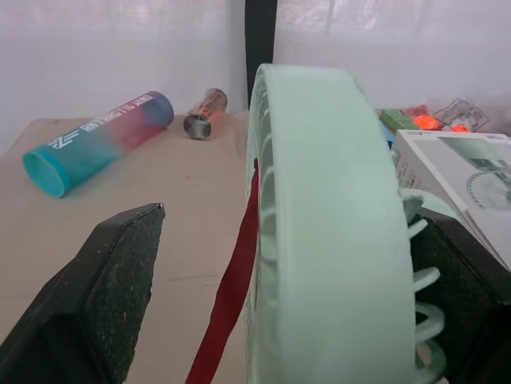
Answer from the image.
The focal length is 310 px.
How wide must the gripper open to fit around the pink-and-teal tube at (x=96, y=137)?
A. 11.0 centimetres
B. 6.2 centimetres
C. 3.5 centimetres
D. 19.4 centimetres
B
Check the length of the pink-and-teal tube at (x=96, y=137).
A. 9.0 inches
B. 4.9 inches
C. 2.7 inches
A
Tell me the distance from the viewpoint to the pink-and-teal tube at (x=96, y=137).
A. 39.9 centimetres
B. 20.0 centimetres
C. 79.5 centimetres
A
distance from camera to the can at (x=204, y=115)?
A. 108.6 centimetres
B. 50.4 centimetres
B
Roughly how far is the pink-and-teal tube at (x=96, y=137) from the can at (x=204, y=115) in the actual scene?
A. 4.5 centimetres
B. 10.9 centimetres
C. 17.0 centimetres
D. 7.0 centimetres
C
